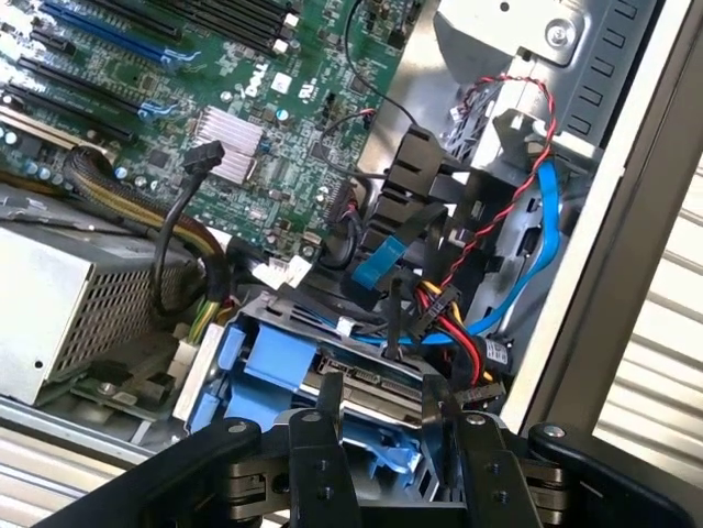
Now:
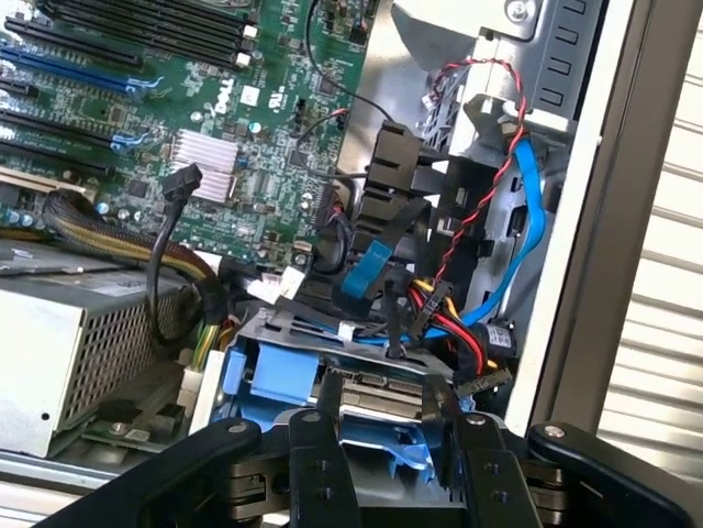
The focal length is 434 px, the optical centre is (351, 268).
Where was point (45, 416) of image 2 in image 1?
[38, 364]
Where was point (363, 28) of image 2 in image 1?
[402, 32]
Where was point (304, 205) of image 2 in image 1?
[320, 198]
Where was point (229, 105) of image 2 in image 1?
[259, 89]
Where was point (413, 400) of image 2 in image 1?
[404, 403]
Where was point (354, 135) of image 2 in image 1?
[377, 137]
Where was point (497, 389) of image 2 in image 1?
[486, 405]
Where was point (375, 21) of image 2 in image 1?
[414, 28]
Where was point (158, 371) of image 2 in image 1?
[153, 340]
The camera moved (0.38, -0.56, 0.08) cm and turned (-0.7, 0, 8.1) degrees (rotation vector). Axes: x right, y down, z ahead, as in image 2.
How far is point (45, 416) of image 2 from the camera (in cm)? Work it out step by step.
Match in image 1: (38, 364)
Lens distortion: small
With the camera's turn undone = (38, 364) rotated by (0.7, 0, -8.1) degrees = (55, 401)
Disparity in y = 401 - 416 = -15 px
Pixels from centre = 401 - 268 = 133 px
Depth = (focal length · move down - pixels from centre · move ahead) / disparity = (434 · (-0.56) - 133 · 0.08) / (-15) = (-243.04 - 10.64) / (-15) = -253.68 / (-15) = 16.9 cm
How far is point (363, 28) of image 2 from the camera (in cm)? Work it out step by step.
Match in image 1: (402, 32)
Lens distortion: small
With the camera's turn undone = (402, 32) rotated by (0.7, 0, -8.1) degrees = (368, 20)
Disparity in y = 20 - 28 = -8 px, too small to triangulate
Depth by eye ≈ 31.6 cm
